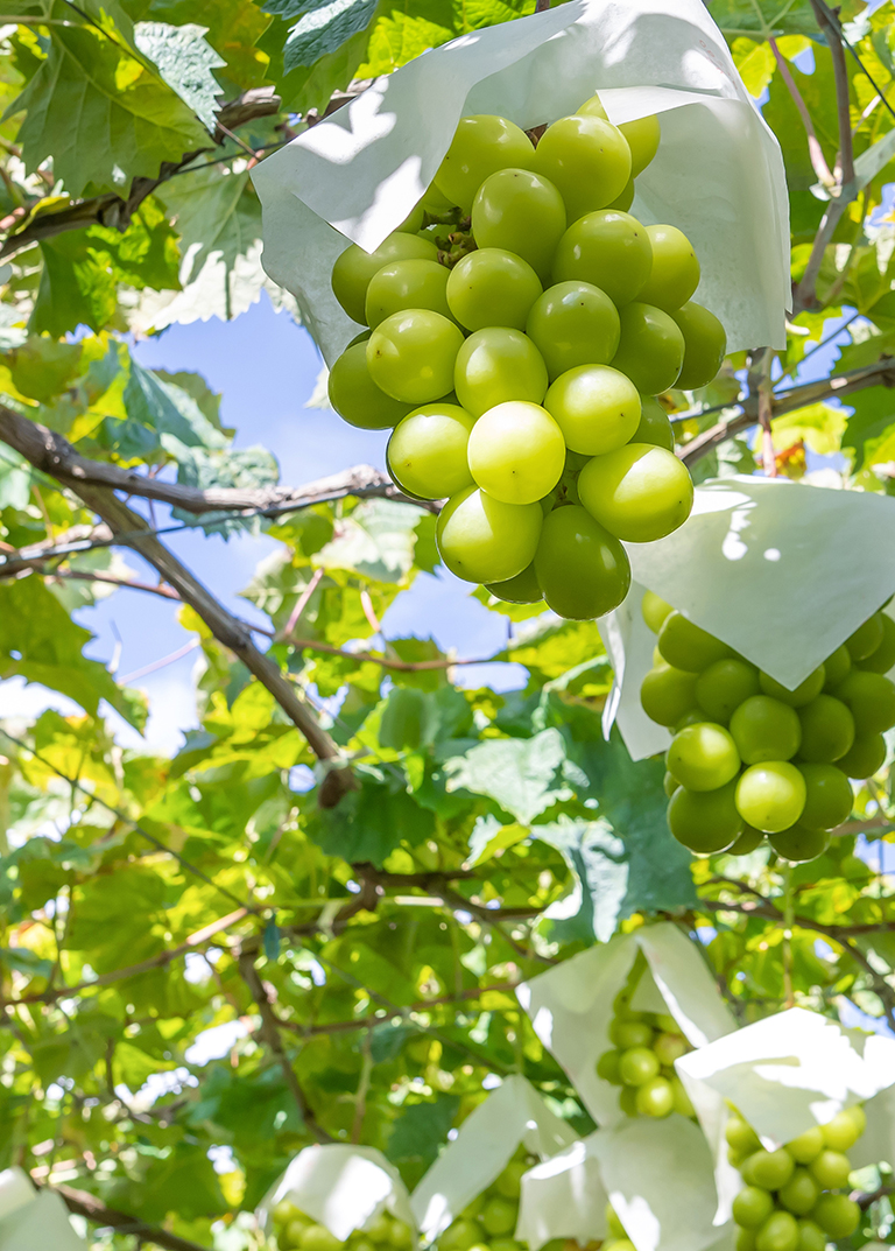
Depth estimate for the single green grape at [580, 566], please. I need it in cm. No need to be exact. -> About 37 cm
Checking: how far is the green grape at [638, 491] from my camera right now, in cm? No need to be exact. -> About 37 cm
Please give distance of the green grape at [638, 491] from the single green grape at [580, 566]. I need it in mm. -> About 24 mm
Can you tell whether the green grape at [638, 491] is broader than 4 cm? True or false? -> False
